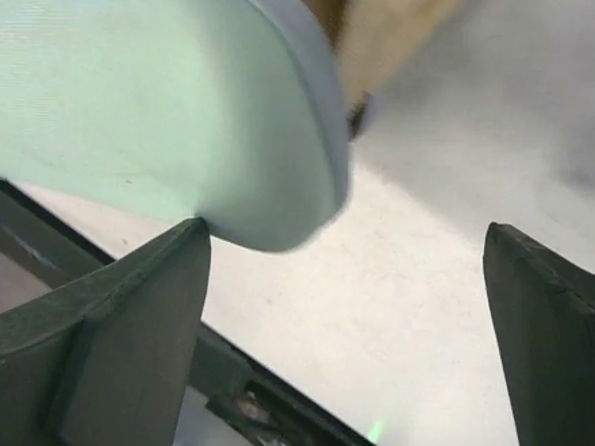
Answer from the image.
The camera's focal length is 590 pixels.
Operator: To hide the pouch, which half of the photo should you cover, the left or right?
Robot: Left
Operator: If a plan requires the pouch to be right of the gripper in the camera view, is that requirement met?
Robot: No
